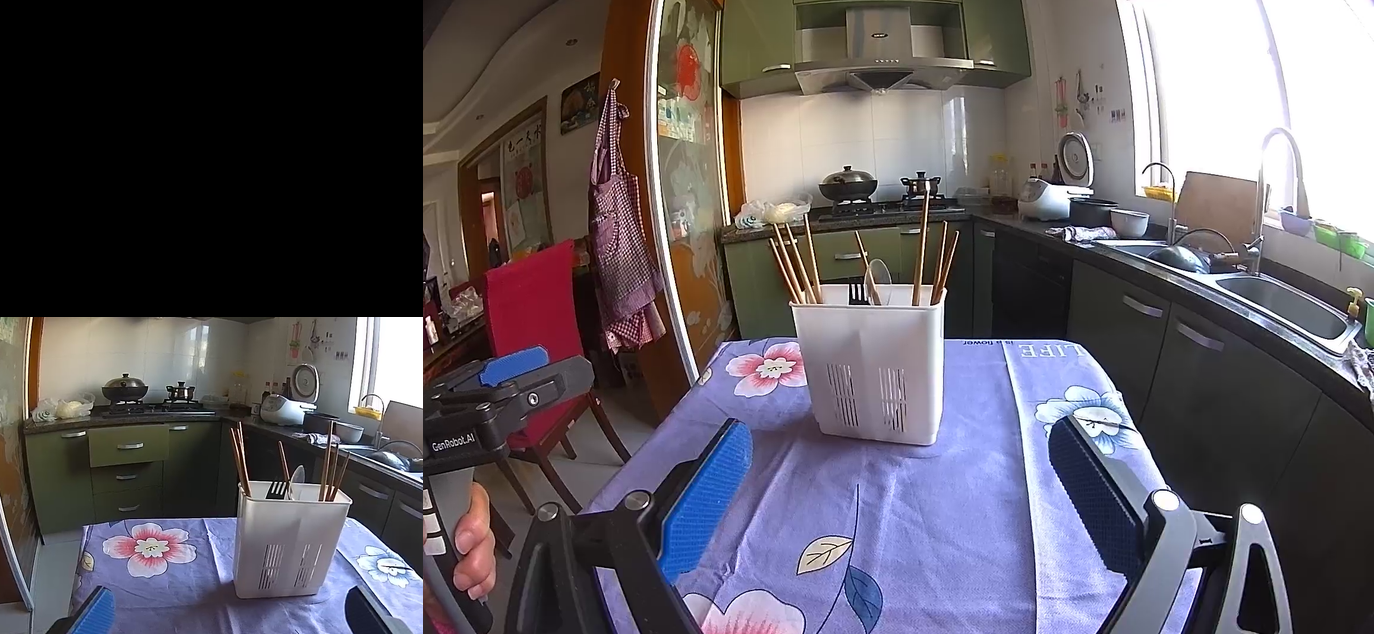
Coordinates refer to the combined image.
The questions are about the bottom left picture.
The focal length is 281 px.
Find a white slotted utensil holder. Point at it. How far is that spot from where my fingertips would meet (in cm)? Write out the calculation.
Where the fingertips would meet: at (228, 584), depth ≈ 13.1 cm
White slotted utensil holder: at (289, 543), depth ≈ 35.1 cm
Forward = object depth − fingertip depth = 35.1 − 13.1 = 22.0 cm
Right of the fingertips ≈ 7.7 cm
Down from the fingertips ≈ 0.5 cm
Straight-line distance = √(forward² + right² + down²) = √(22.0² + 7.7² + 0.5²) = 23.3 cm
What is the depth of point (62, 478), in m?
1.469
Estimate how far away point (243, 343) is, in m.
2.205
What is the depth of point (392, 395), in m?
1.367
